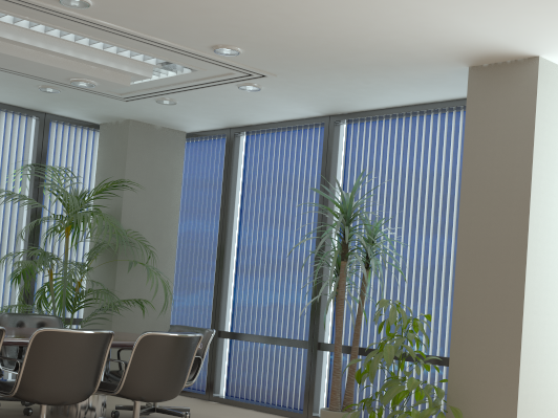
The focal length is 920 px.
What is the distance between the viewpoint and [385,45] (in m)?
6.70

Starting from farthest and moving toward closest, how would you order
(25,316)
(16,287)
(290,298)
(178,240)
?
(178,240)
(16,287)
(290,298)
(25,316)

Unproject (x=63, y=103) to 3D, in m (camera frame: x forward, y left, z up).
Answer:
(9.73, 2.25, 1.10)

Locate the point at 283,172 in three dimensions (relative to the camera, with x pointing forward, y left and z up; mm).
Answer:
(9789, -51, 384)

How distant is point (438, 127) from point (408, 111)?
34 cm

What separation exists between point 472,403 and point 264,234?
3841 millimetres

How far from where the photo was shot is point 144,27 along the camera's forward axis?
22.1ft

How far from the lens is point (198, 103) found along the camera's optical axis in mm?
9196

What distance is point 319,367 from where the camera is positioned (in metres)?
9.02

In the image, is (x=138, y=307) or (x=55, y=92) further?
(x=138, y=307)

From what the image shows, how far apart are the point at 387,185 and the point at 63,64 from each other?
323 centimetres

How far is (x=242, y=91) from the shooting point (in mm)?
8535

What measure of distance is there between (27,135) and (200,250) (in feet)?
7.61

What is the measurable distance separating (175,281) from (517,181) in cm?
538

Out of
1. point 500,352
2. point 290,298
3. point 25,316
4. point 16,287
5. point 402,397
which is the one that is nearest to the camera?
point 500,352

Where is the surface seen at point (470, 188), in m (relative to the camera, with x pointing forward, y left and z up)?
(6.93, -1.43, 0.15)

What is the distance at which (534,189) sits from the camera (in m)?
6.59

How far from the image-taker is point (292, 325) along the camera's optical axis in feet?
31.2

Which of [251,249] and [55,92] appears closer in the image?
[55,92]

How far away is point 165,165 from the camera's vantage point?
419 inches

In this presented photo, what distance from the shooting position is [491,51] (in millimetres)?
6644

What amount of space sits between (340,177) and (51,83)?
2.93 m

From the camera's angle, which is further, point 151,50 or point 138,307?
point 138,307
